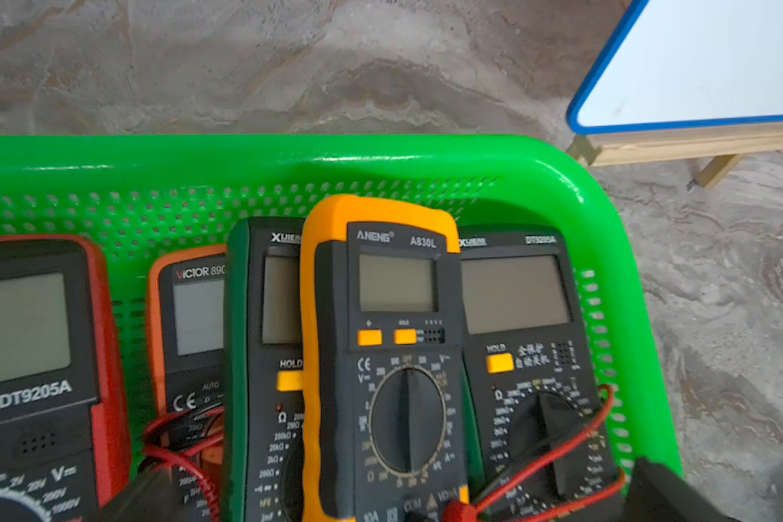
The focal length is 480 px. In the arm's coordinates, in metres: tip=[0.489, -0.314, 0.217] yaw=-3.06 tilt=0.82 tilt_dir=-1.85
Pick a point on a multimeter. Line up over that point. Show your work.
Multimeter: at (383, 406)
Going straight down, the gripper lands at: (318, 434)
Gap right in the image ≈ 0.023 m
Gap up in the image ≈ 0.008 m
Image right, in the arm's axes = (cos(yaw), sin(yaw)) = (cos(-3.06), sin(-3.06)) = (-0.997, -0.082)
Image up, in the arm's axes = (-sin(yaw), cos(yaw)) = (0.082, -0.997)
Move = gap right × image right + gap up × image up = 0.023 × (-0.997, -0.082) + 0.008 × (0.082, -0.997) = (-0.022, -0.010) m
New position = tip + move = (0.489, -0.314) + (-0.022, -0.010) = (0.467, -0.324) m
Distance to move = √((-0.022)² + (-0.010)²) = 0.024 m
Already lined up (within 0.02 m)? 0.024 ≥ 0.02, so no
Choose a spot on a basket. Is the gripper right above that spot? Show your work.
Basket: at (171, 168)
Going straight down, the gripper lands at: (318, 434)
Gap right in the image ≈ -0.060 m
Gap up in the image ≈ 0.092 m
Image right, in the arm's axes = (cos(yaw), sin(yaw)) = (cos(-3.06), sin(-3.06)) = (-0.997, -0.082)
Image up, in the arm's axes = (-sin(yaw), cos(yaw)) = (0.082, -0.997)
Move = gap right × image right + gap up × image up = -0.060 × (-0.997, -0.082) + 0.092 × (0.082, -0.997) = (0.067, -0.087) m
New position = tip + move = (0.489, -0.314) + (0.067, -0.087) = (0.556, -0.401) m
Distance to move = √(0.067² + (-0.087)²) = 0.110 m
Lined up (within 0.02 m)? 0.110 ≥ 0.02, so no
